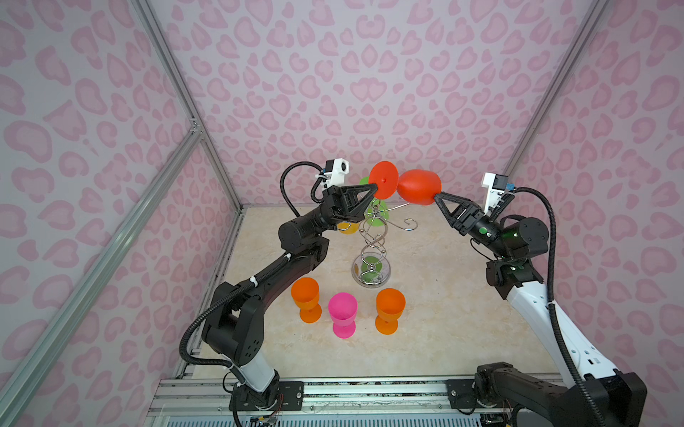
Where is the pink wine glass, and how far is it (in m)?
(343, 315), 0.730 m
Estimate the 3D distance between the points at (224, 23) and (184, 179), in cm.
48.3
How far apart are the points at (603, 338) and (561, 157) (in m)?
0.550
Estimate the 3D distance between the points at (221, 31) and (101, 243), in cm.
64.2
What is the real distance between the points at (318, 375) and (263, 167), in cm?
80.6
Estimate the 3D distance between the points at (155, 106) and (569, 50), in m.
1.214
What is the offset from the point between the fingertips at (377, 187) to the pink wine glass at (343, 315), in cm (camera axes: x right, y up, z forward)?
-7.3, -32.3, 19.0
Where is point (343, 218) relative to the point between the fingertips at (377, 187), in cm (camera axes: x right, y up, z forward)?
-6.8, -6.1, 3.4
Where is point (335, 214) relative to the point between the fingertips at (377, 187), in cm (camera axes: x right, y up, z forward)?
-8.5, -5.5, 0.1
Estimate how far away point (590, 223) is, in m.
0.774
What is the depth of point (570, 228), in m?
0.843
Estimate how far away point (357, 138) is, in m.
1.015
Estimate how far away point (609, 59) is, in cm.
70.7
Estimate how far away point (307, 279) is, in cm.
79.6
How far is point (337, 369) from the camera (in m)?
0.799
